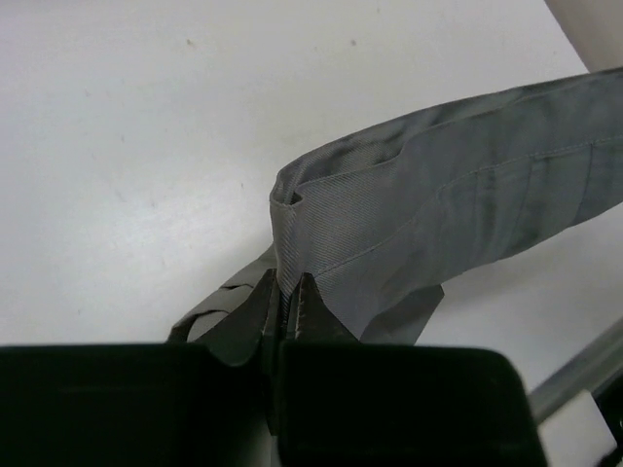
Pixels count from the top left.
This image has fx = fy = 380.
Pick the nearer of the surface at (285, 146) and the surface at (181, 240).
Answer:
Depth-wise, of the surface at (285, 146) and the surface at (181, 240), the nearer is the surface at (181, 240).
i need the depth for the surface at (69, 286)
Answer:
The z-distance from the camera to the surface at (69, 286) is 33.1 centimeters.
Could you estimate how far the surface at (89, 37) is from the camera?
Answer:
The surface at (89, 37) is at a depth of 39.2 centimeters.
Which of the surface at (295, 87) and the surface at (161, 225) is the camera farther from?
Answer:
Comparing how far the surface at (295, 87) and the surface at (161, 225) are from the camera, the farther is the surface at (295, 87).
